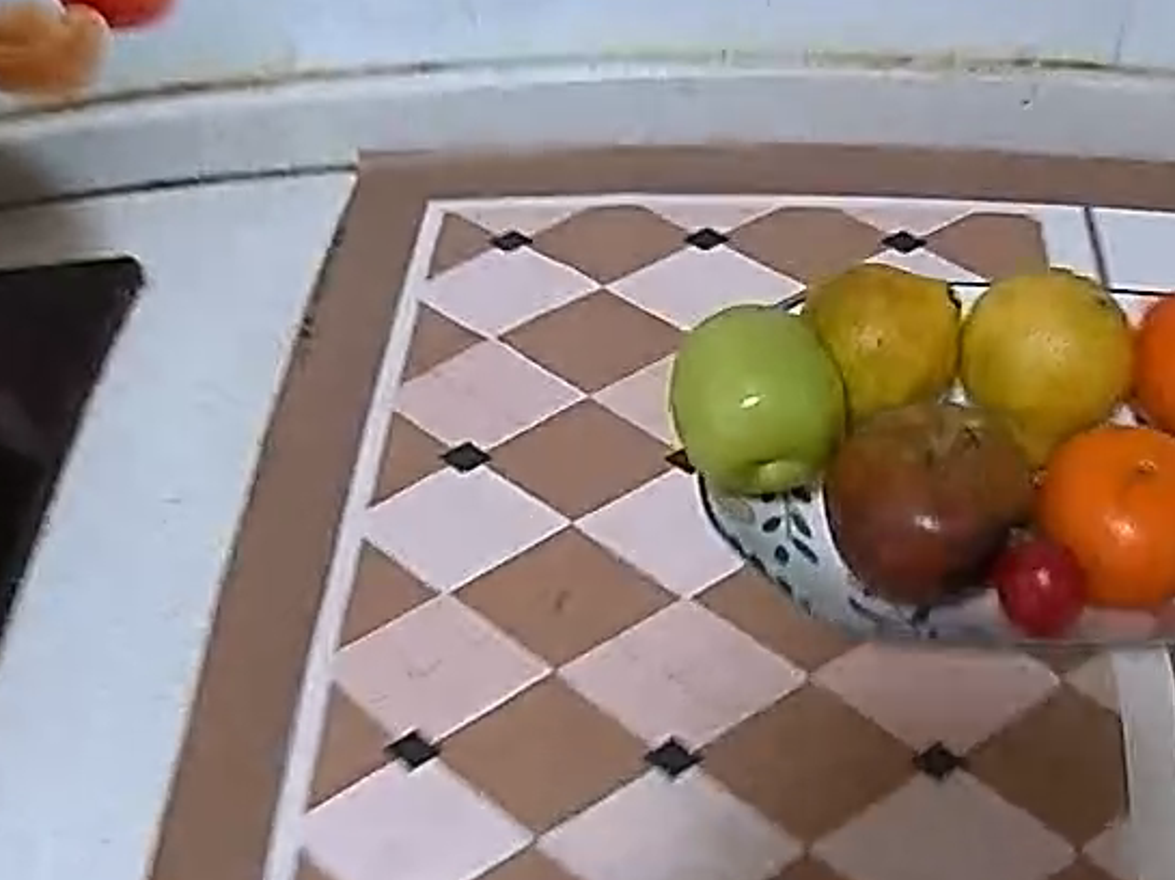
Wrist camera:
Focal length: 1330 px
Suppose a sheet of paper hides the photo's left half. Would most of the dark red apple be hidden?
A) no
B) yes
A
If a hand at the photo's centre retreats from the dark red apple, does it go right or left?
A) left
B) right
A
